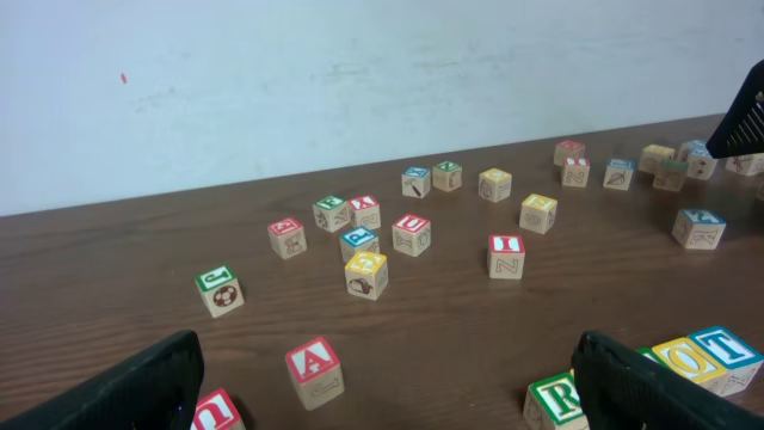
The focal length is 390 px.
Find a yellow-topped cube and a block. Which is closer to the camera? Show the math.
Yellow-topped cube: at (540, 207), depth ≈ 41.7 cm
Block: at (314, 366), depth ≈ 26.0 cm
Compare the depths: 26.0 < 41.7
Closer: block
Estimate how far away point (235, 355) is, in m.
0.31
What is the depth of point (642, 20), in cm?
61.6
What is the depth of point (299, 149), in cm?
61.1
